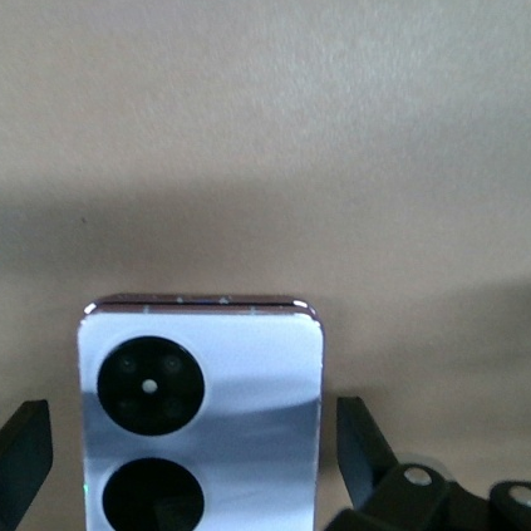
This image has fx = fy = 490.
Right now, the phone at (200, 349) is 3.1 cm from the gripper tips.
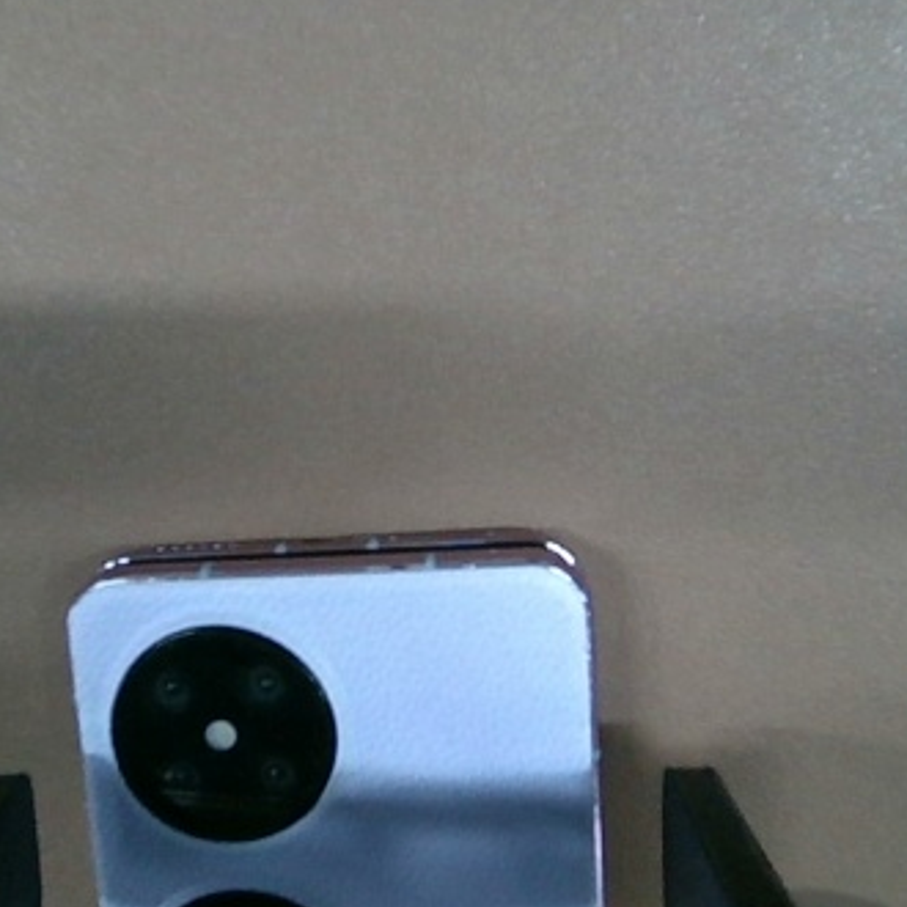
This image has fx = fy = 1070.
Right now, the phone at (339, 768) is 2.0 cm from the gripper tips.
